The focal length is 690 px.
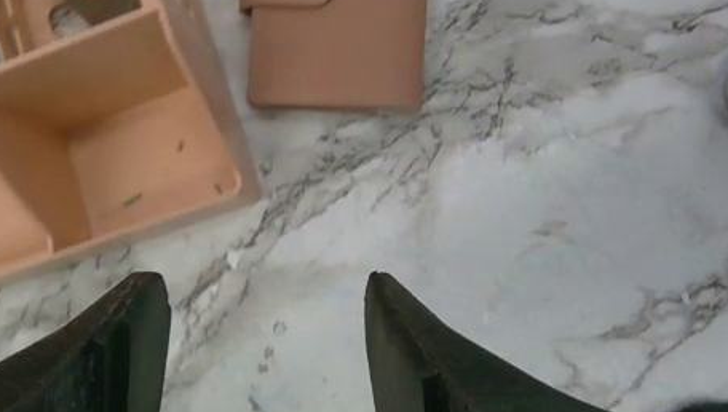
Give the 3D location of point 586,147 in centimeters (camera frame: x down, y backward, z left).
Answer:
(-2.5, -30.5, -9.3)

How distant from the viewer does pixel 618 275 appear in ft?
0.986

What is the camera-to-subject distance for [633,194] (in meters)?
0.303

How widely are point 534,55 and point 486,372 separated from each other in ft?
0.788

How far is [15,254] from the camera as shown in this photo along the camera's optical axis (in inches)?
11.26

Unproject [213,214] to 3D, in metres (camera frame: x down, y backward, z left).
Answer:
(0.004, -0.293, 0.065)

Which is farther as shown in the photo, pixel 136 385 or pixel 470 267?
pixel 470 267

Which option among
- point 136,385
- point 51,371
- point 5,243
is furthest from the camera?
point 5,243

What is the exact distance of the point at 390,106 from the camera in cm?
28.5

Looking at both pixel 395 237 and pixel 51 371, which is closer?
pixel 51 371

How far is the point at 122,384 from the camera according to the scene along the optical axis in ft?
0.336

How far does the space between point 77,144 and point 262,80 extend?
0.094 m

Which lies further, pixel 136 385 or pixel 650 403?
pixel 650 403

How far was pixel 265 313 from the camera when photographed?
12.01 inches

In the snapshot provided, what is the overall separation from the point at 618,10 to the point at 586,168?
69 millimetres

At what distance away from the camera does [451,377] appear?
0.289ft

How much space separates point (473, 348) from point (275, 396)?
0.219 m

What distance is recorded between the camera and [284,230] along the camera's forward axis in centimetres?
30.7

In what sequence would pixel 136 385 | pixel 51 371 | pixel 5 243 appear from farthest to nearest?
pixel 5 243 → pixel 136 385 → pixel 51 371

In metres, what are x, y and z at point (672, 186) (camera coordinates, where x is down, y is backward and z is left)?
(-0.008, -0.302, -0.127)

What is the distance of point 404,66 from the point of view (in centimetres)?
28.6

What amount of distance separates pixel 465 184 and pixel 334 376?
10.0cm

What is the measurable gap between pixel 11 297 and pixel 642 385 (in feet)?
0.920
